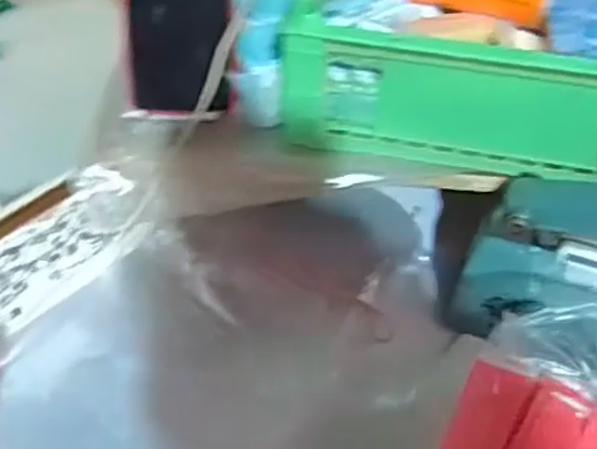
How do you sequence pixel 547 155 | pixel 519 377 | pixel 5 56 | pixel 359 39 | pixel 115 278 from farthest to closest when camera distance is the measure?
pixel 5 56 → pixel 115 278 → pixel 547 155 → pixel 359 39 → pixel 519 377

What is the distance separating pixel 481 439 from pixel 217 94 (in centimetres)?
28.6

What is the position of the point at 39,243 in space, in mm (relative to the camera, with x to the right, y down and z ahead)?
(-181, 13, 526)

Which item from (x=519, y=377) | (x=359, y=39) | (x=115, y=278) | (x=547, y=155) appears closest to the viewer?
(x=519, y=377)

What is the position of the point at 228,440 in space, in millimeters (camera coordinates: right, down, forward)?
(-47, 144, 510)

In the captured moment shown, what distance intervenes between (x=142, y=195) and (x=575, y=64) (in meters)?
0.298

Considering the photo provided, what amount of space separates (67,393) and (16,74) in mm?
516

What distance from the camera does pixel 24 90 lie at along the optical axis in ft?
2.933

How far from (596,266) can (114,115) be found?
14.02 inches

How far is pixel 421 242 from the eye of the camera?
61.7cm

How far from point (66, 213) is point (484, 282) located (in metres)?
0.295

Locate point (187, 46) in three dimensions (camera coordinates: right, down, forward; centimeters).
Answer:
(-7.5, -11.9, 50.8)

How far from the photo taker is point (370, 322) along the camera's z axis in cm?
55.0

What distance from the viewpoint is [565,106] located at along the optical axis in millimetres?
518

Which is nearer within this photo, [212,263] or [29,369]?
[29,369]

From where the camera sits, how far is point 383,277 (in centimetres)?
57.8

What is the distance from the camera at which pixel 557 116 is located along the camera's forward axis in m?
0.524

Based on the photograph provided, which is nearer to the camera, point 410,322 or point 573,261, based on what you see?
point 573,261

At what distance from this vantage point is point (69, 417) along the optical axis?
0.516 meters

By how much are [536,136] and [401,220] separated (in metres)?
0.132

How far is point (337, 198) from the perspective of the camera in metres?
0.633

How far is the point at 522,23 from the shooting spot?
1.763ft

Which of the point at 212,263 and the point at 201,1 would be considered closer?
the point at 201,1
